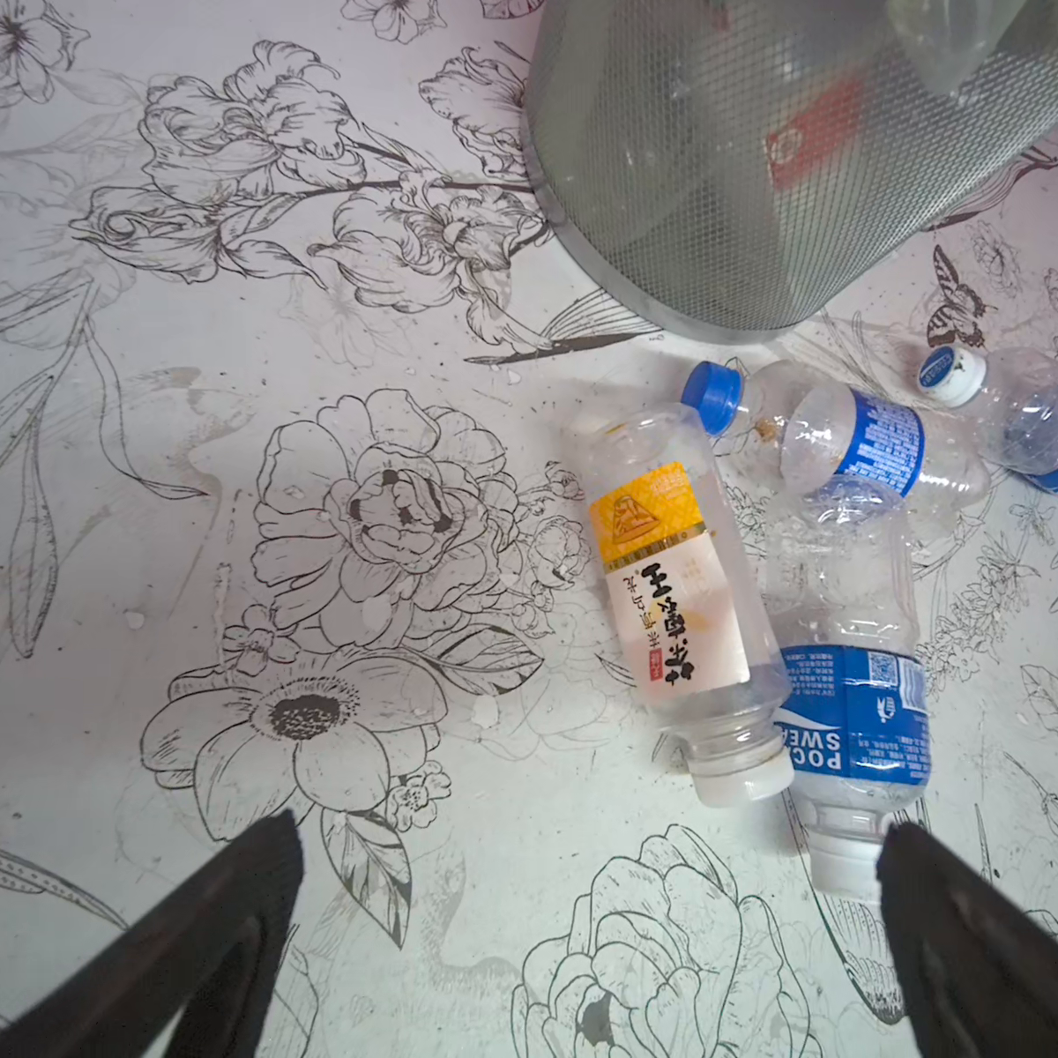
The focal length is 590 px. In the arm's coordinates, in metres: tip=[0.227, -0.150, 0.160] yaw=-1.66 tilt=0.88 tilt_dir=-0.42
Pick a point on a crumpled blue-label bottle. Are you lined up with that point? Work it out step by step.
Crumpled blue-label bottle: at (854, 679)
Spot straight below the gripper: (445, 794)
Gap right in the picture ≈ 0.153 m
Gap up in the picture ≈ 0.040 m
Picture right, in the arm's axes = (cos(yaw), sin(yaw)) = (cos(-1.66), sin(-1.66)) = (-0.089, -0.996)
Picture up, in the arm's axes = (-sin(yaw), cos(yaw)) = (0.996, -0.089)
Move = gap right × picture right + gap up × picture up = 0.153 × (-0.089, -0.996) + 0.040 × (0.996, -0.089) = (0.026, -0.156) m
Target = tip + move = (0.227, -0.150) + (0.026, -0.156) = (0.253, -0.306) m
Length of the move = √(0.026² + (-0.156)²) = 0.158 m
Lined up (within 0.02 m)? 0.158 ≥ 0.02, so no
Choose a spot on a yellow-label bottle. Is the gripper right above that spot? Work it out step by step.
Yellow-label bottle: at (674, 604)
Spot straight below the gripper: (445, 794)
Gap right in the picture ≈ 0.081 m
Gap up in the picture ≈ 0.068 m
Picture right, in the arm's axes = (cos(yaw), sin(yaw)) = (cos(-1.66), sin(-1.66)) = (-0.089, -0.996)
Picture up, in the arm's axes = (-sin(yaw), cos(yaw)) = (0.996, -0.089)
Move = gap right × picture right + gap up × picture up = 0.081 × (-0.089, -0.996) + 0.068 × (0.996, -0.089) = (0.061, -0.087) m
Target = tip + move = (0.227, -0.150) + (0.061, -0.087) = (0.288, -0.237) m
Length of the move = √(0.061² + (-0.087)²) = 0.106 m
Lined up (within 0.02 m)? 0.106 ≥ 0.02, so no
